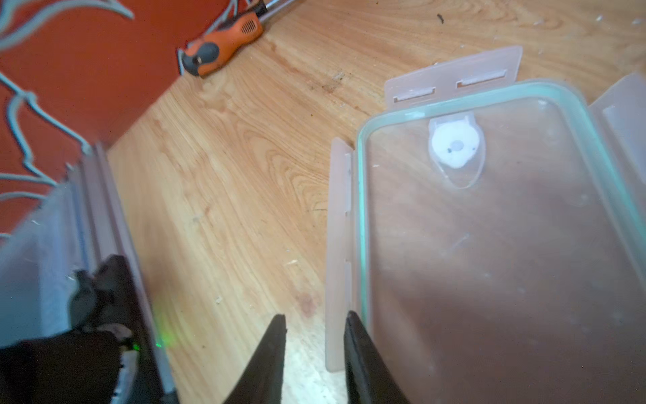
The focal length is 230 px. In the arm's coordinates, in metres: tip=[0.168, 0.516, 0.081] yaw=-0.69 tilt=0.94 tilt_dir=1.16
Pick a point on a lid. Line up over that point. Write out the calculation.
Lid: at (489, 244)
Going straight down, the gripper lands at: (350, 319)
Error right in the picture ≈ 0.087 m
Error up in the picture ≈ 0.039 m
Picture right, in the arm's axes = (cos(yaw), sin(yaw)) = (cos(-0.69), sin(-0.69)) = (0.771, -0.637)
Picture up, in the arm's axes = (-sin(yaw), cos(yaw)) = (0.637, 0.771)
Move = error right × picture right + error up × picture up = 0.087 × (0.771, -0.637) + 0.039 × (0.637, 0.771) = (0.092, -0.025) m
Target = tip + move = (0.168, 0.516) + (0.092, -0.025) = (0.260, 0.491) m
Distance to move = √(0.092² + (-0.025)²) = 0.095 m
Already lined up (within 0.02 m)? 0.095 ≥ 0.02, so no
